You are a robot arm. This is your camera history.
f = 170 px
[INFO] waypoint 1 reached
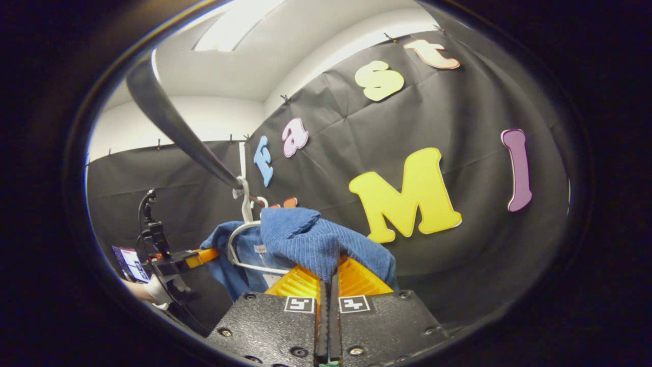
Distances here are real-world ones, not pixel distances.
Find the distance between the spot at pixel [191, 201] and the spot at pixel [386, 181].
53.8 in

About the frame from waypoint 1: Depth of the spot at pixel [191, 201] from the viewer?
37.8 in

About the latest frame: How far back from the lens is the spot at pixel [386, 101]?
21.5 in

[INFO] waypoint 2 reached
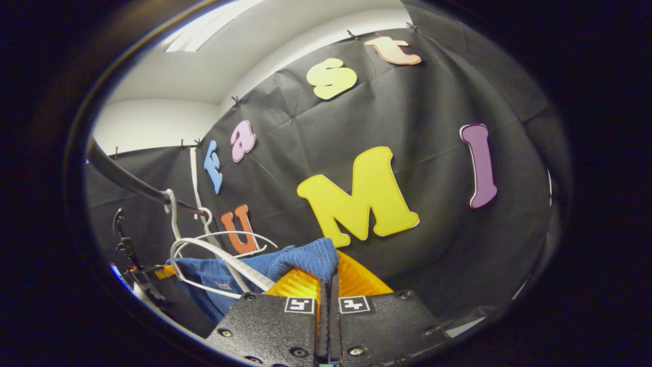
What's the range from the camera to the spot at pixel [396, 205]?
17.8 in

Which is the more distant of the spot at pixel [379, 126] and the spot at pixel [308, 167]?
the spot at pixel [308, 167]

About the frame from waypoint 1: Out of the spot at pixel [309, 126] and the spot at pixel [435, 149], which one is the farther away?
the spot at pixel [309, 126]

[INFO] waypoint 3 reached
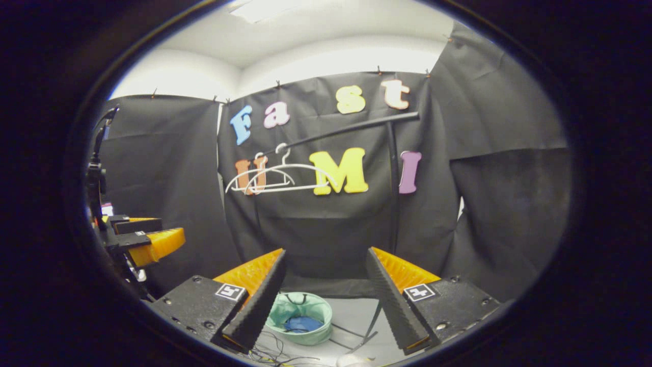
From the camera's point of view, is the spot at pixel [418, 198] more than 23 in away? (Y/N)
Y

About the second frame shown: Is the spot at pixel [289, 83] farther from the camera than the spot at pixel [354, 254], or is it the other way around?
the spot at pixel [289, 83]

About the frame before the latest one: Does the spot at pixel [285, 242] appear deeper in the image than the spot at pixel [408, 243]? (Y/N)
Y

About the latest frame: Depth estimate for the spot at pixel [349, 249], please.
43.3 in

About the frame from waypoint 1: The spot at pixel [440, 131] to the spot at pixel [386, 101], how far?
10.4 in

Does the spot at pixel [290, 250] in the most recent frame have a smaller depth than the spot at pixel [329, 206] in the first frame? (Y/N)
N

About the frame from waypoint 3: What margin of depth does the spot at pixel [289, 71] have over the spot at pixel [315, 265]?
9.2 in

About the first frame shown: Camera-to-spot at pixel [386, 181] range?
21.7 in

